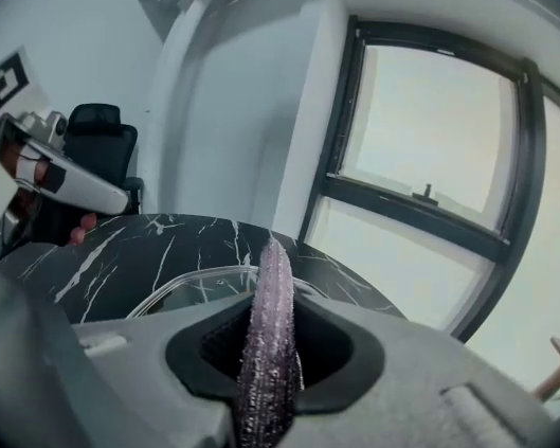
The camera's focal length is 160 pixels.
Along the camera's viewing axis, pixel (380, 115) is 0.540 metres out.
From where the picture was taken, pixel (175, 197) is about 0.920 metres away.
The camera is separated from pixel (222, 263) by 0.305 metres.
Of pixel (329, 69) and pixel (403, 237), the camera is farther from pixel (403, 237).
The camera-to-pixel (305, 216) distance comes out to 0.709 metres.
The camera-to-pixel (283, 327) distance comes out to 0.071 metres.
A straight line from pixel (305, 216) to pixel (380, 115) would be 0.573 metres long.
